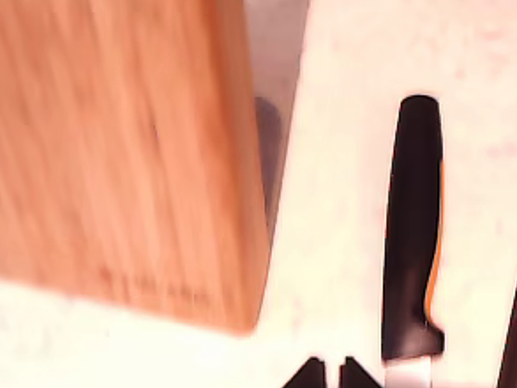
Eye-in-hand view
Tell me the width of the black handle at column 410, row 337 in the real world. 21 millimetres.
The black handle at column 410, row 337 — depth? 314 millimetres.
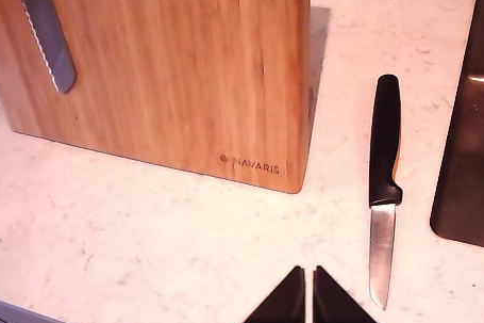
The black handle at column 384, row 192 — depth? 359 millimetres.
